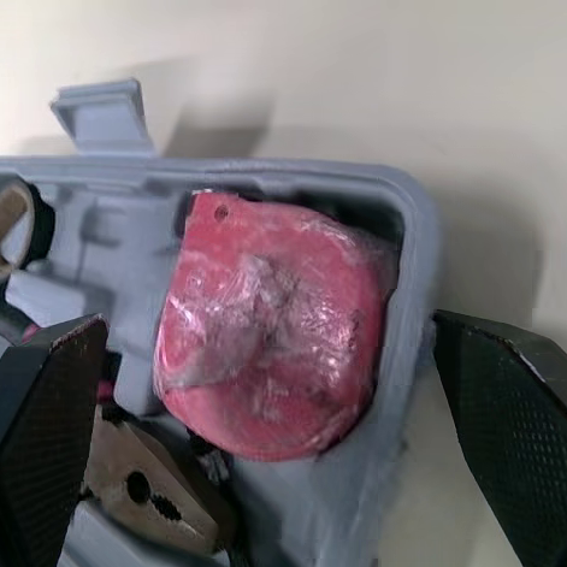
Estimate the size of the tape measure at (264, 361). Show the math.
Physical size ~ 5.5 cm
Opposite edges: (245, 458), (297, 206)
Size in the image = sqrt((297 - 245)**2 + (458 - 206)**2) = 257 px
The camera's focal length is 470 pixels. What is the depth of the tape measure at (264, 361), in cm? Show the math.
Distance = focal length * physical size / size in the image = 470 * 5.5 / 257 = 10.1 cm
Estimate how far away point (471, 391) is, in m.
0.082
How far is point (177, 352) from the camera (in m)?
0.111
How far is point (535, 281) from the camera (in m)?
0.086
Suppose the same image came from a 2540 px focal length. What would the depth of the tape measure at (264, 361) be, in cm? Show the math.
Distance = focal length * physical size / size in the image = 2540 * 5.5 / 257 = 54.4 cm
